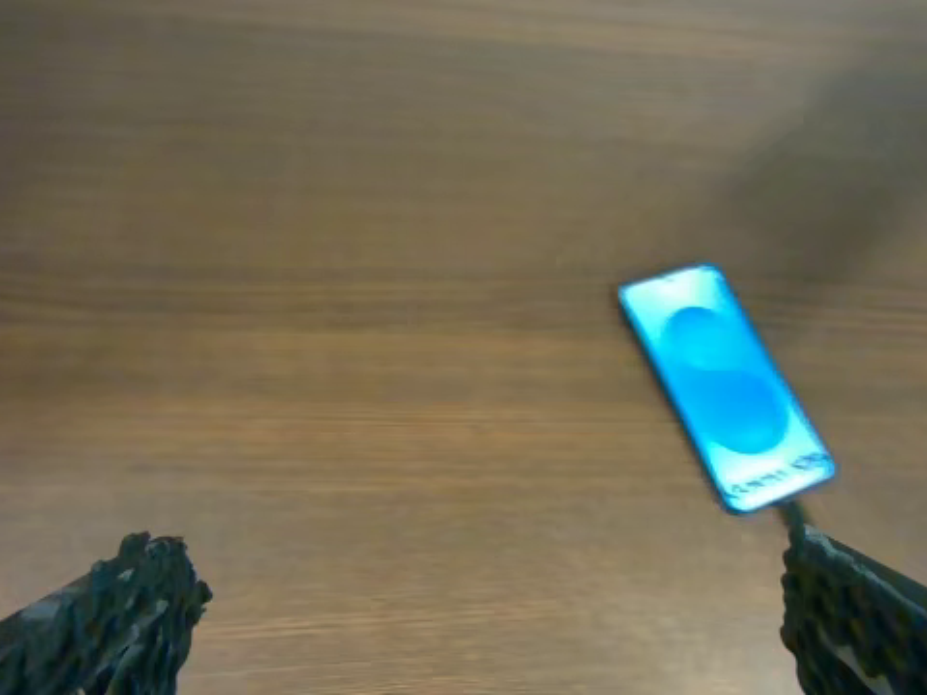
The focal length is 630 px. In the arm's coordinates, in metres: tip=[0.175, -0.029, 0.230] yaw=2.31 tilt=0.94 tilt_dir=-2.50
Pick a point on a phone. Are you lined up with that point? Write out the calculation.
Phone: at (754, 435)
Where the gripper would land if it went straight down: (424, 642)
Gap right in the picture ≈ 0.190 m
Gap up in the picture ≈ 0.114 m
Picture right, in the arm's axes = (cos(yaw), sin(yaw)) = (cos(2.31), sin(2.31)) = (-0.674, 0.739)
Picture up, in the arm's axes = (-sin(yaw), cos(yaw)) = (-0.739, -0.674)
Move = gap right × picture right + gap up × picture up = 0.190 × (-0.674, 0.739) + 0.114 × (-0.739, -0.674) = (-0.212, 0.064) m
Goal = tip + move = (0.175, -0.029) + (-0.212, 0.064) = (-0.037, 0.035) m
Length of the move = √((-0.212)² + 0.064²) = 0.221 m
Lined up (within 0.02 m)? 0.221 ≥ 0.02, so no
